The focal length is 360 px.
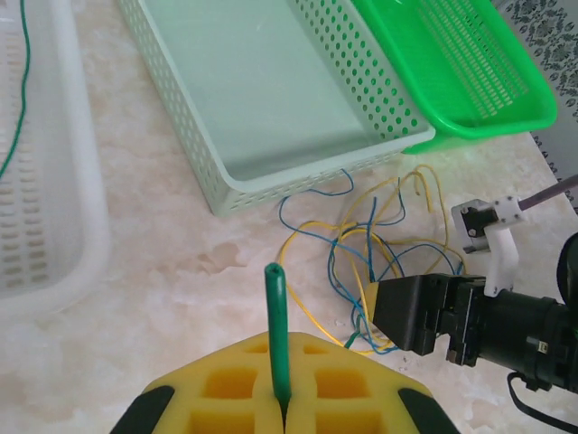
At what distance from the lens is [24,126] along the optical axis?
307 mm

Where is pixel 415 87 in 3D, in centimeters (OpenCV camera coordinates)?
(14.2, -14.2, 37.9)

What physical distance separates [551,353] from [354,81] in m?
0.35

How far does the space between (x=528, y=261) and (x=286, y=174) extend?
15.49 inches

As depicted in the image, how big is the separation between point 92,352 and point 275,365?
25.4 cm

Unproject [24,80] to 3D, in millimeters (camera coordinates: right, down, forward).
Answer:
(-236, -128, 321)

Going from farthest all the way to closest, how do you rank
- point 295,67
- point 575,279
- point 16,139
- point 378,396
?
1. point 295,67
2. point 16,139
3. point 575,279
4. point 378,396

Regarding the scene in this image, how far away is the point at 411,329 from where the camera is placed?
0.888ft

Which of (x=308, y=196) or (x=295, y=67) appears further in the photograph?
(x=295, y=67)

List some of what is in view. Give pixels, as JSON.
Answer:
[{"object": "cables", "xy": [379, 244]}, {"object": "green cable", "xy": [275, 334]}]

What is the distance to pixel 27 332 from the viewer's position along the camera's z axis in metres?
0.25

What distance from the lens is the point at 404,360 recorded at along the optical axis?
0.35 meters

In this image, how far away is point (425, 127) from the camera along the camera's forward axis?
15.29 inches

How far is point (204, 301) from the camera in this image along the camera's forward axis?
30.7 centimetres

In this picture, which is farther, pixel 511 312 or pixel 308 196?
pixel 308 196

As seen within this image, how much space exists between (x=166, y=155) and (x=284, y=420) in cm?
32.6

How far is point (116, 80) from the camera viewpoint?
14.30 inches

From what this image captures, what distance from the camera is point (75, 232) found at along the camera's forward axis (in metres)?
0.20
